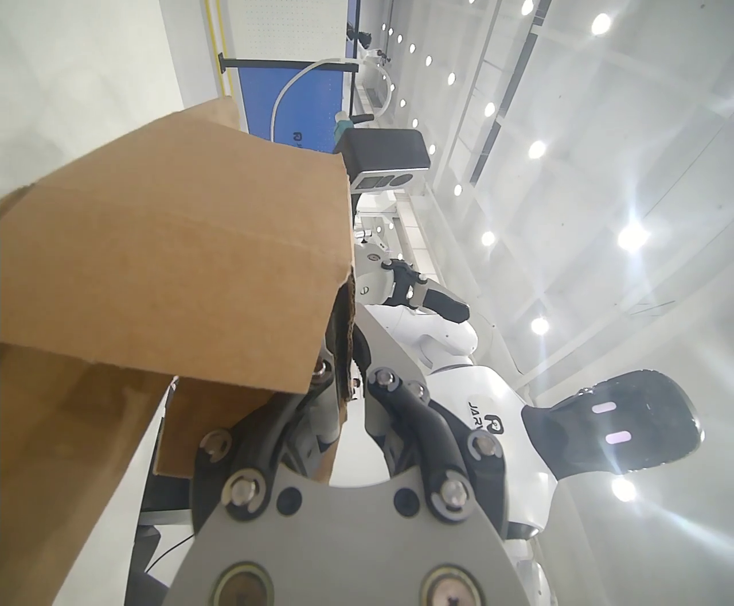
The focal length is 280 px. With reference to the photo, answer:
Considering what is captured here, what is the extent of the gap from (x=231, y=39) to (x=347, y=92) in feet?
3.450

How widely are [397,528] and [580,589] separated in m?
5.958

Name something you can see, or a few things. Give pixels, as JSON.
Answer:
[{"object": "carton", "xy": [171, 259]}]

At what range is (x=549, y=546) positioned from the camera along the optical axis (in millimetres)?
3721

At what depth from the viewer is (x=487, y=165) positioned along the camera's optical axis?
15.914 feet

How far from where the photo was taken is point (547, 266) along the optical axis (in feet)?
13.660

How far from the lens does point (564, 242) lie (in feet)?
12.780

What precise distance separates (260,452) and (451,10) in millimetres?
7200

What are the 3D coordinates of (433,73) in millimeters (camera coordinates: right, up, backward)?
(1716, 4882, -5451)

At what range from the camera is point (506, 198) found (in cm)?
468.0

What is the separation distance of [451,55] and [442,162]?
6.114 ft

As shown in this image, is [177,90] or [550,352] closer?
[177,90]

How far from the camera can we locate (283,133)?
275.6 centimetres

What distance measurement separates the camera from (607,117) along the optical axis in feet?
9.950

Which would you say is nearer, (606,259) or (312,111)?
(312,111)

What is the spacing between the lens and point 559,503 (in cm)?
368.7

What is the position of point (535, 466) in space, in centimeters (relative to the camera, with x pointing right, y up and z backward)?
(31.0, -26.5, -44.0)

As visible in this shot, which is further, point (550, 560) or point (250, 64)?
point (550, 560)
